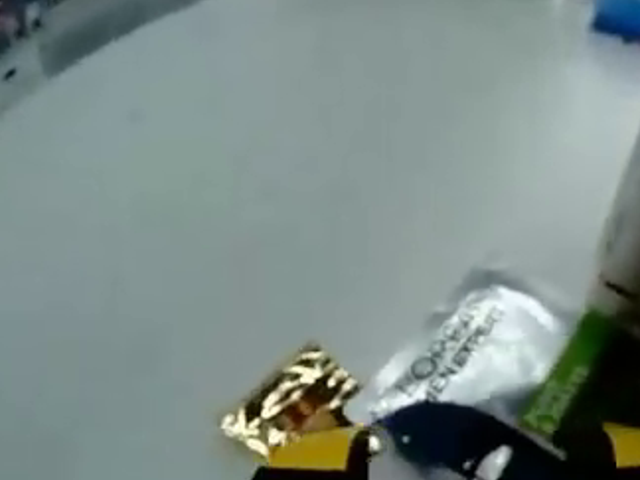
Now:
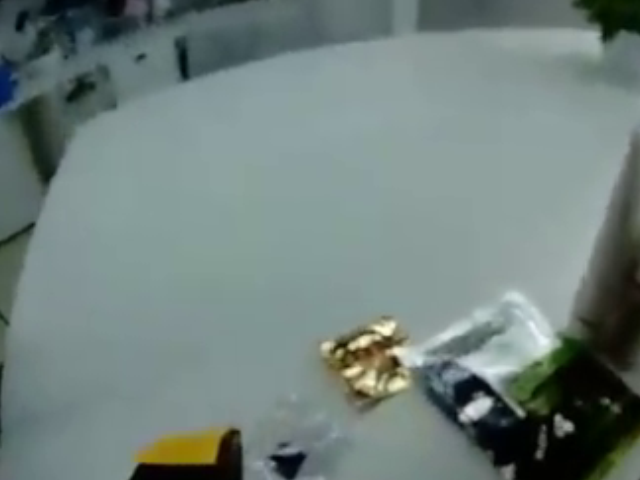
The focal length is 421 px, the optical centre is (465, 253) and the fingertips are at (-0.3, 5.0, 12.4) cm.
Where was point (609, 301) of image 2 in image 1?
out of view
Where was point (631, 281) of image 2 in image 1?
out of view
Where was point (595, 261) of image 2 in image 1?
[636, 198]
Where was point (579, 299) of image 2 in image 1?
[608, 254]
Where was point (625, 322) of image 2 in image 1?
out of view
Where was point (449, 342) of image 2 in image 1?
[414, 366]
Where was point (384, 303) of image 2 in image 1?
[305, 327]
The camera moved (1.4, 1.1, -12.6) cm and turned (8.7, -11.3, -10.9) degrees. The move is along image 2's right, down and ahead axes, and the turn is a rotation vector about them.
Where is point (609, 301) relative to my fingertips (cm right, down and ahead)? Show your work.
In image 1: out of view, so can't triangulate
Estimated depth: about 27.0 cm
Right of the camera: about 9.7 cm
Down from the camera: about 3.2 cm
Offset = (right, down, depth) - fingertips = (9.7, 3.2, 27.0) - (-0.3, 5.0, 12.4) = (10.0, -1.8, 14.6) cm
Between the fingers? no
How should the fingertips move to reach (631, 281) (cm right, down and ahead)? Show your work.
In image 1: out of view, so can't triangulate
Estimated depth: about 25.9 cm
Right of the camera: about 10.8 cm
Down from the camera: about 1.8 cm
Offset = (right, down, depth) - fingertips = (10.8, 1.8, 25.9) - (-0.3, 5.0, 12.4) = (11.1, -3.2, 13.5) cm
Between the fingers? no
